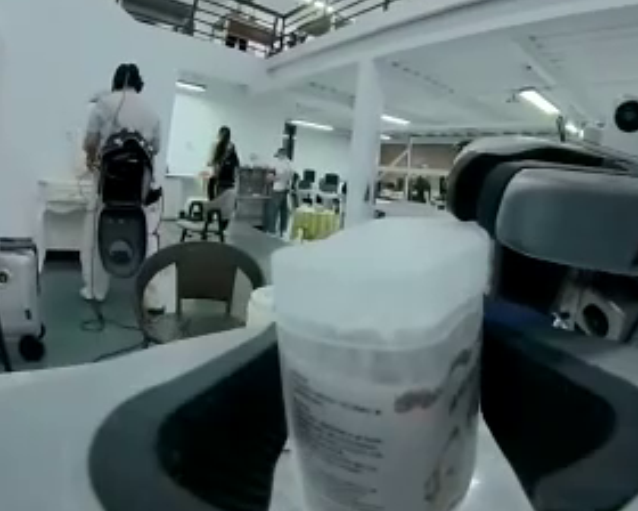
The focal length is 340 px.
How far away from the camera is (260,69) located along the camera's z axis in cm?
499.3

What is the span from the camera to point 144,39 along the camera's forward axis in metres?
2.846

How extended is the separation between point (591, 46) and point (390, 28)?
213.5 cm

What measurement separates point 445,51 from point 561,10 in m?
1.303

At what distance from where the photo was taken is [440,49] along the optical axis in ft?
9.312

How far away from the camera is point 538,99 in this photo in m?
3.409

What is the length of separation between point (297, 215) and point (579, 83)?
4.600 m

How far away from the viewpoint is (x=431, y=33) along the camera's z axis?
8.794 ft

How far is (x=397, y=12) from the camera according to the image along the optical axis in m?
2.847

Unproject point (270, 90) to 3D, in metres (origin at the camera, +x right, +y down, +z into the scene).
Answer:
(-0.851, -2.564, 5.054)

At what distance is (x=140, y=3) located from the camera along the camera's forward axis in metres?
3.808

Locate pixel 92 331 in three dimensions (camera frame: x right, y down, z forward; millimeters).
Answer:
(-1408, 530, 2092)

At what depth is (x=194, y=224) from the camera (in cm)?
320.6

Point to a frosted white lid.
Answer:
[381,270]

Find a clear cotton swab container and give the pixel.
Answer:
[372,416]
